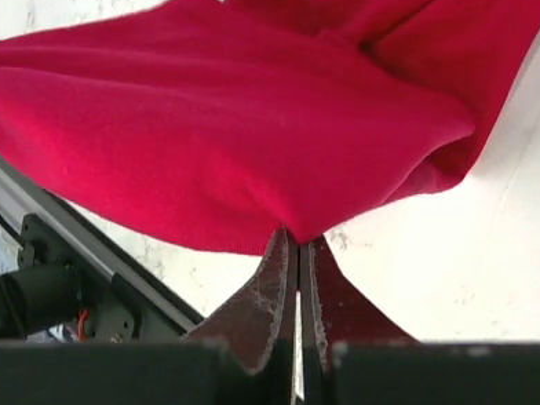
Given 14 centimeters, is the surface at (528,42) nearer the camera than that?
no
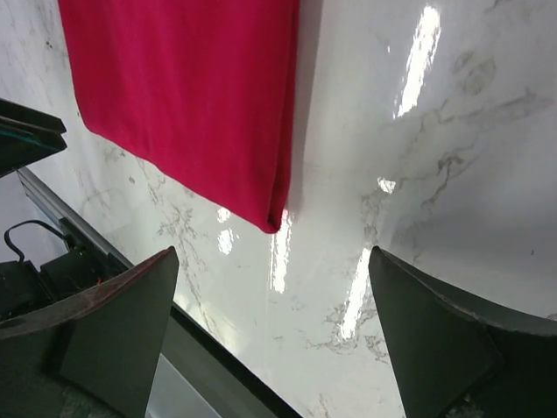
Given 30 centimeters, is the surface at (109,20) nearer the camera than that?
yes
